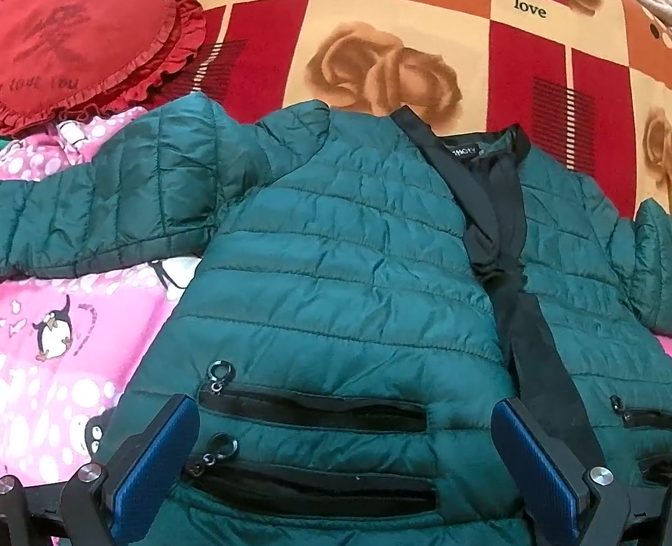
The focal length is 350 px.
which one closer to camera, the surface at x=488, y=176 or the surface at x=585, y=295?
the surface at x=585, y=295
Could you estimate how far the surface at x=73, y=437 is from the camera, in millimeters?
roughly 139mm
Which lies at a shorter distance from the camera: the surface at x=65, y=199 or the surface at x=56, y=363?
the surface at x=56, y=363
Camera distance of the surface at x=212, y=241, in millimeters?
roughly 254mm
